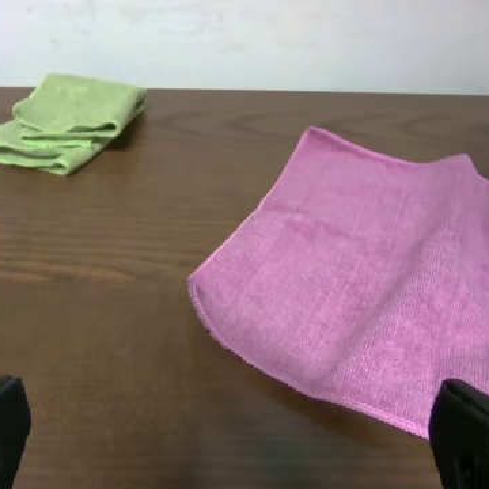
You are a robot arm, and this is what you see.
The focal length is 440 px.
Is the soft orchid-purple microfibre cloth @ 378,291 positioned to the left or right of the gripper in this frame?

Right.

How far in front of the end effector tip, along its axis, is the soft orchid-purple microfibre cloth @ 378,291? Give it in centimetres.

About 20.8 centimetres, forward only.

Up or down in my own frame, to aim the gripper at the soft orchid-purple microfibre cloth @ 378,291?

It's down in the gripper's frame.

